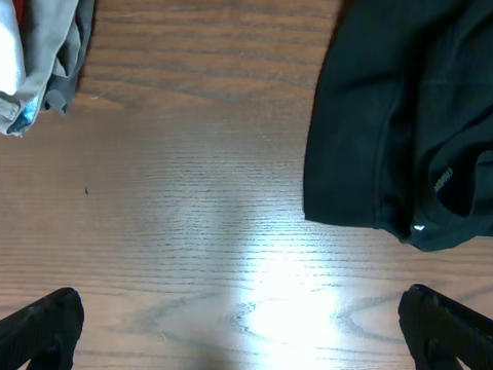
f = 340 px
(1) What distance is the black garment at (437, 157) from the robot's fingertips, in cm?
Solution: 20.4cm
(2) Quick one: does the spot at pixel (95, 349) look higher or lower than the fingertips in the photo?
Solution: lower
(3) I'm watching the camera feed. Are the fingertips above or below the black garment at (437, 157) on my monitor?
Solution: below
